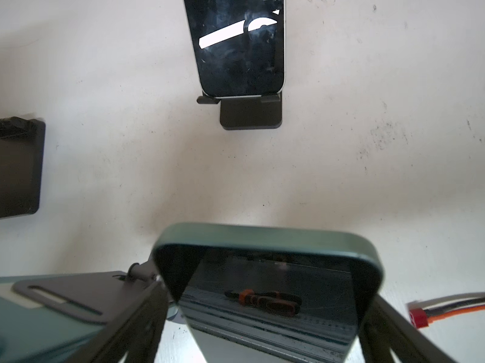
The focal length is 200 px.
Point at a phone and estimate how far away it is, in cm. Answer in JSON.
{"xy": [237, 29], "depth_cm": 15.5}
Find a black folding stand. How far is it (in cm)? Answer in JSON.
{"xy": [245, 112], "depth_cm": 23.8}
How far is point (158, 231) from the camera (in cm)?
23.0
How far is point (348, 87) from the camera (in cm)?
23.6
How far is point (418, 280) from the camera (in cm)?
19.0
